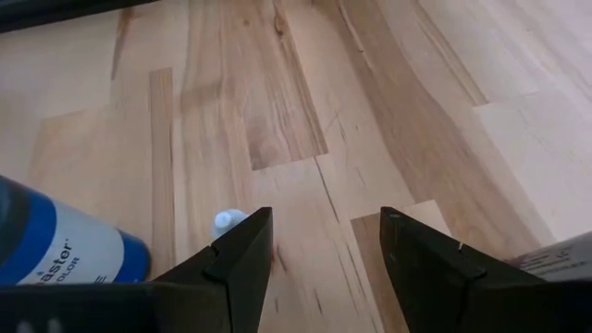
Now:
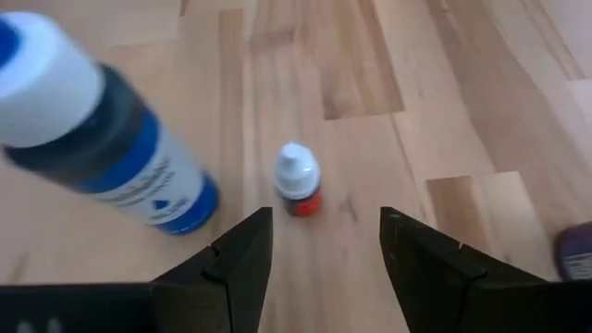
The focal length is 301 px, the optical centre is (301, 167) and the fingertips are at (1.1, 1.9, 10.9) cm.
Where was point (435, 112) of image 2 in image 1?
[356, 151]
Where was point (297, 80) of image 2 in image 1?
[225, 132]
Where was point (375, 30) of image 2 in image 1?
[297, 75]
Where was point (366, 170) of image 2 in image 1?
[293, 216]
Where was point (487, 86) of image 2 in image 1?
[402, 119]
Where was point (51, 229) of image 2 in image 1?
out of view
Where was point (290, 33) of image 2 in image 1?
[218, 86]
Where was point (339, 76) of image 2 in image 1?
[265, 124]
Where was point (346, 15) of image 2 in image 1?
[270, 63]
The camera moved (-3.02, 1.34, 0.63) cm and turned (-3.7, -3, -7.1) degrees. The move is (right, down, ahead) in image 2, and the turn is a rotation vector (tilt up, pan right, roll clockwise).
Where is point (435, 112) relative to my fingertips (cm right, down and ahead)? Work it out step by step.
In image 1: (356, 151)
Lens distortion: small
Corrected for the turn = (356, 151) rotated by (3.7, 3, 7.1) degrees = (376, 139)
Parallax in x = 376 - 435 = -59 px
Pixels from centre = 376 - 301 = 75 px
Depth = (focal length * move right - pixels from centre * move ahead) / parallax = (301 * (-3.02) - 75 * 0.63) / (-59) = (-909.02 - 47.25) / (-59) = -956.27 / (-59) = 16.2 cm
Right of the camera = (x - centre x) * depth / focal length = (435 - 301) * 16.2 / 301 = 7.2 cm
Down from the camera = (y - centre y) * depth / focal length = (112 - 167) * 16.2 / 301 = -3.0 cm
Offset = (right, down, depth) - fingertips = (7.2, -3.0, 16.2) - (1.1, 1.9, 10.9) = (6.1, -4.9, 5.3) cm
Between the fingers? no
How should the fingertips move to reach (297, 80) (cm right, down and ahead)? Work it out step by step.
In image 1: (225, 132)
Lens distortion: small
Corrected for the turn = (225, 132) rotated by (3.7, 3, 7.1) degrees = (247, 104)
Parallax in x = 247 - 297 = -50 px
Pixels from centre = 247 - 301 = -54 px
Depth = (focal length * move right - pixels from centre * move ahead) / parallax = (301 * (-3.02) - (-54) * 0.63) / (-50) = (-909.02 - (-34.02)) / (-50) = -875 / (-50) = 17.5 cm
Right of the camera = (x - centre x) * depth / focal length = (297 - 301) * 17.5 / 301 = -0.2 cm
Down from the camera = (y - centre y) * depth / focal length = (80 - 167) * 17.5 / 301 = -5.1 cm
Offset = (right, down, depth) - fingertips = (-0.2, -5.1, 17.5) - (1.1, 1.9, 10.9) = (-1.3, -7.0, 6.6) cm
Between the fingers? no
